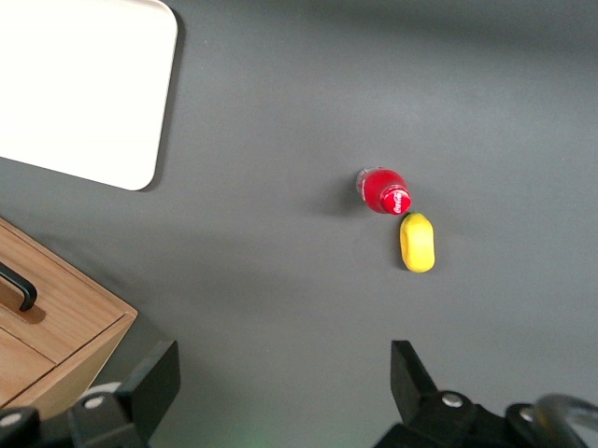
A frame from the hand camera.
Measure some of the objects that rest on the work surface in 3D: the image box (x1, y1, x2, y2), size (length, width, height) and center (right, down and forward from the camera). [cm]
red bottle: [357, 167, 411, 215], [3.9, 3.9, 18.3], [9.1, -4.7, 42.8] cm

